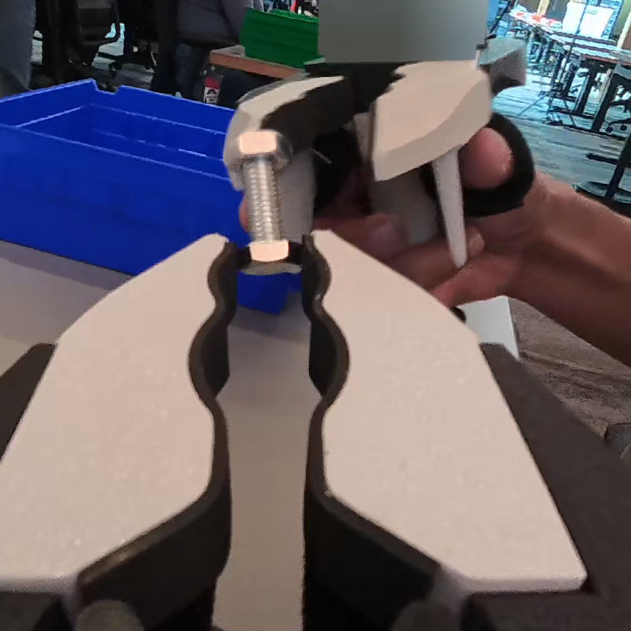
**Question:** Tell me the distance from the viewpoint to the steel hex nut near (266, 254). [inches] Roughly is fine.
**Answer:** 5 in

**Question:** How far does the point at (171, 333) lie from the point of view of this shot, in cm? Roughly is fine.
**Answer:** 10 cm

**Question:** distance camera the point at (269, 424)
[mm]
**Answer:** 364 mm

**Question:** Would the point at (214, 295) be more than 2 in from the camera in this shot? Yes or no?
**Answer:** Yes

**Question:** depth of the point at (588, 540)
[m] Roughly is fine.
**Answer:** 0.07 m

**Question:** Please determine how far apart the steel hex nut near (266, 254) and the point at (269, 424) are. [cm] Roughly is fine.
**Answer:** 25 cm

